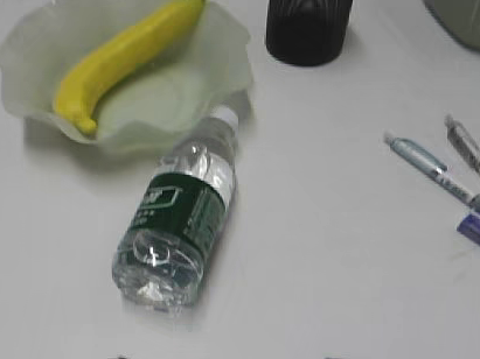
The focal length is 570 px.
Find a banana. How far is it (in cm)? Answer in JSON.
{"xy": [136, 46], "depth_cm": 51.5}
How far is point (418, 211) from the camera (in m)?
0.451
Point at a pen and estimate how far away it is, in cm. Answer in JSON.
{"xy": [458, 134], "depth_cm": 49.0}
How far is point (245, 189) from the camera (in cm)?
46.3
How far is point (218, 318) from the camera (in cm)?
39.3
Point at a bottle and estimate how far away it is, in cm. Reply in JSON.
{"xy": [165, 247], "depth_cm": 36.2}
